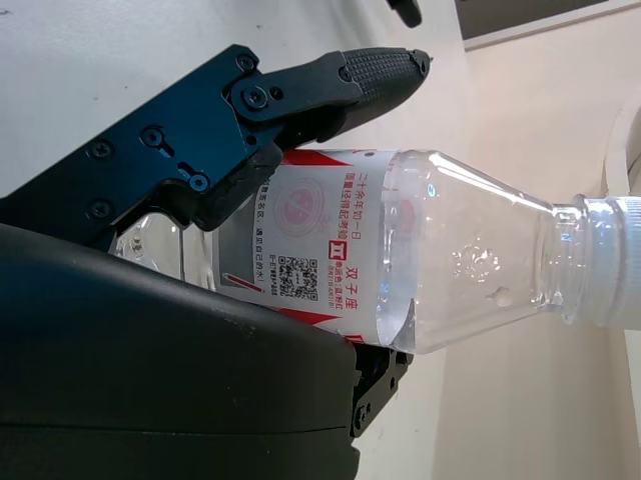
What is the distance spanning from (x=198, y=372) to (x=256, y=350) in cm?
1.0

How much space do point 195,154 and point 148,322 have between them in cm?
3.3

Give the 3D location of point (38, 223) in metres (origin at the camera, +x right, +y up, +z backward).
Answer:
(-0.046, 0.003, -0.062)

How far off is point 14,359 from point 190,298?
22 millimetres

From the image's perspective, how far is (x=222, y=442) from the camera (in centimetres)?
6.3

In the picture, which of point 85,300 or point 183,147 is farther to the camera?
point 183,147

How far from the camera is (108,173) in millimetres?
67

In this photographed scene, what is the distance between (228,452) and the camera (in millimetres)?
64

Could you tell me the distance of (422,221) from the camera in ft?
0.275

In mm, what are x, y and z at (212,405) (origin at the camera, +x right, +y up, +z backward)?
(-18, -26, -62)

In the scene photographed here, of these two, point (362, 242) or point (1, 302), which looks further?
point (362, 242)

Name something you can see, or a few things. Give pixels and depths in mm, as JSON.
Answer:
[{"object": "red-and-white label", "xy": [314, 244], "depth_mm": 88}]

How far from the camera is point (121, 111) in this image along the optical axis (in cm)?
16.3

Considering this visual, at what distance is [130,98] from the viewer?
6.55 inches

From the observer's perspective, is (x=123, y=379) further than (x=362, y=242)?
No

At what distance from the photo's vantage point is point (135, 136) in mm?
70

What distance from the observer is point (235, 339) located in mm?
64
